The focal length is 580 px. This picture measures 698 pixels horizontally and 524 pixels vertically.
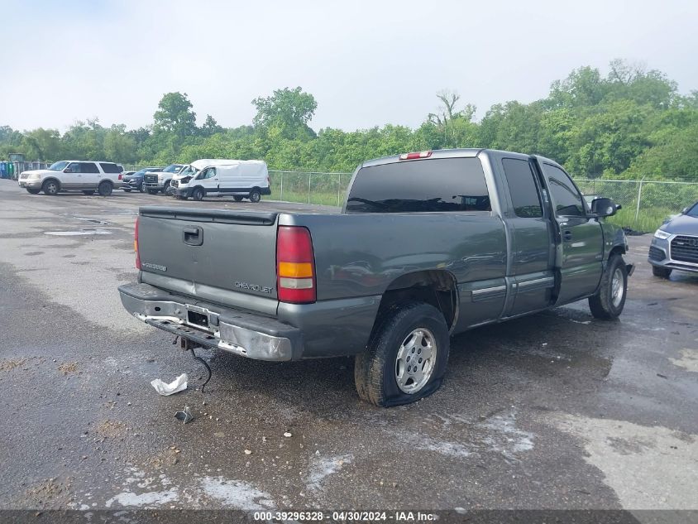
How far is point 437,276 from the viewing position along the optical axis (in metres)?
4.41

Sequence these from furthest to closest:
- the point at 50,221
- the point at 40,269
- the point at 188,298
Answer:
the point at 50,221
the point at 40,269
the point at 188,298

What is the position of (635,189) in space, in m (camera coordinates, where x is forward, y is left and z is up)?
(20.46, -10.17, 2.58)

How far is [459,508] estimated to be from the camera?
2.88m

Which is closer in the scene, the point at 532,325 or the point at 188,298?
the point at 188,298

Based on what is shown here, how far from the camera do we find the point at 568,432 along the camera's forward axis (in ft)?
12.5

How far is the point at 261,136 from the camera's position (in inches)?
2765

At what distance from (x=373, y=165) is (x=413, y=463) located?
10.7ft

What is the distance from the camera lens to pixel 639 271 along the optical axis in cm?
1107

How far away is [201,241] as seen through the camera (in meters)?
4.02

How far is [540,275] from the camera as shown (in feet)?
17.6

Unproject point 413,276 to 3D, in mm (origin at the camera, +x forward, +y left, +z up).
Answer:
(4161, -468, -101)

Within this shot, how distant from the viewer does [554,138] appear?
48.7 m

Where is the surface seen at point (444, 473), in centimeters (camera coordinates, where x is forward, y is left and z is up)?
(322, -53, -118)

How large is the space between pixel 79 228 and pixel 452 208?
13.0 metres

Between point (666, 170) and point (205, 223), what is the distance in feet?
128

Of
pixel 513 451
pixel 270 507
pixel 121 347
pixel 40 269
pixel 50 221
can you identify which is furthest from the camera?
pixel 50 221

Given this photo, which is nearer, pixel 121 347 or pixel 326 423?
pixel 326 423

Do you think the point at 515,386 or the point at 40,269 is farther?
the point at 40,269

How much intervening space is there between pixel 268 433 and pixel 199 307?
0.98 metres

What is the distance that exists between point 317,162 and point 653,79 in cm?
5123

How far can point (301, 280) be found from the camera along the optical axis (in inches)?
136

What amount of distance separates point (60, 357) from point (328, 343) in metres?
2.80
